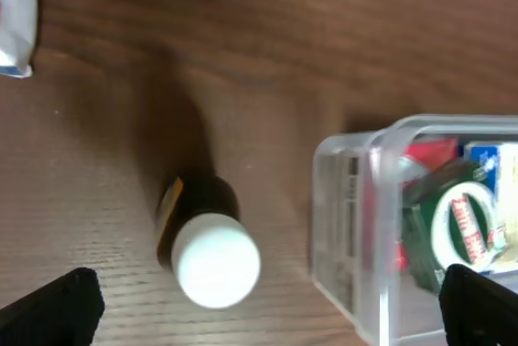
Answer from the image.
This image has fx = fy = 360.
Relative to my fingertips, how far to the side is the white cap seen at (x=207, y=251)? 1.7 centimeters to the left, approximately.
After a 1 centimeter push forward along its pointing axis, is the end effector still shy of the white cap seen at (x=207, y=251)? Yes
